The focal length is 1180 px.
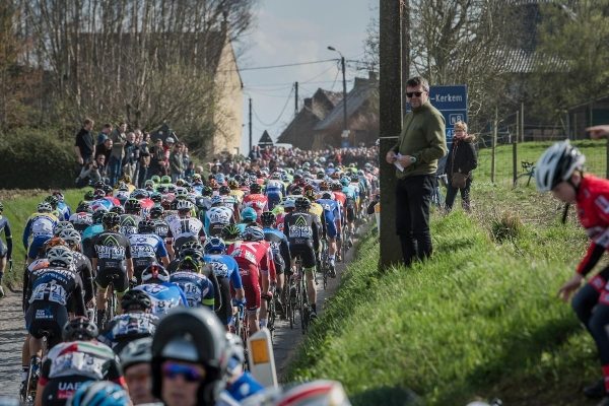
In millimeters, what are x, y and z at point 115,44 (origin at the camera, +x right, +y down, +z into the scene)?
(-8654, -7262, 54031)

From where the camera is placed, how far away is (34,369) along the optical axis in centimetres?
1262

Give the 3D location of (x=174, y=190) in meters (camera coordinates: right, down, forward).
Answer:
(-2.92, -0.28, 26.45)

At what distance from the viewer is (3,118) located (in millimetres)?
42906

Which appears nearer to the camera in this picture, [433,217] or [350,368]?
[350,368]

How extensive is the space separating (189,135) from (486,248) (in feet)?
139

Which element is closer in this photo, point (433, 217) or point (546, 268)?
point (546, 268)

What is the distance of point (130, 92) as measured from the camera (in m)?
50.9

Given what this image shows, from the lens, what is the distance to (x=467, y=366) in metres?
7.90

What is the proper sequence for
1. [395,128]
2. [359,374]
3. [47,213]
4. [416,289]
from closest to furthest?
[359,374], [416,289], [395,128], [47,213]

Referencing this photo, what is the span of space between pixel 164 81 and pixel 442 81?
876 inches

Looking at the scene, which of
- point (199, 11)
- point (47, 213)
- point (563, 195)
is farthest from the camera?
point (199, 11)

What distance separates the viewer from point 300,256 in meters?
19.2

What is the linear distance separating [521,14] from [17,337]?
35.8m

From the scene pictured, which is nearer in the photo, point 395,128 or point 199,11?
point 395,128

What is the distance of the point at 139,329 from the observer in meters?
9.58

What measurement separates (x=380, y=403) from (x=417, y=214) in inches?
202

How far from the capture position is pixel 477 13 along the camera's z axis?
34438 mm

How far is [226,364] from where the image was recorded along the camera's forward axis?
5.28m

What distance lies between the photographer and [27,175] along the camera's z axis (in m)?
39.1

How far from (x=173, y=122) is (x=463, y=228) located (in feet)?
119

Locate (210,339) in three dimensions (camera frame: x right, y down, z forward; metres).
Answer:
(-0.40, 0.59, 5.09)

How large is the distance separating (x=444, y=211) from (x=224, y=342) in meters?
16.7
